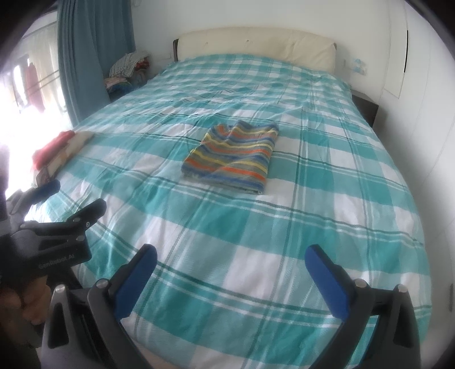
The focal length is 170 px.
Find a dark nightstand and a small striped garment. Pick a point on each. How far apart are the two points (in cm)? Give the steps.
Dark nightstand: at (365, 105), depth ≈ 106.4 cm
Small striped garment: at (231, 158), depth ≈ 40.1 cm
Difference in the image plane ≈ 142.2 cm
Depth difference = 106.4 − 40.1 = 66.3 cm
Total distance = √(difference in the image plane² + depth difference²) = √(142.2² + 66.3²) = 156.9 cm
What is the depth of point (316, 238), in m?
0.270
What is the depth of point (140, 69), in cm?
161.2
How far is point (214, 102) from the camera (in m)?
0.727
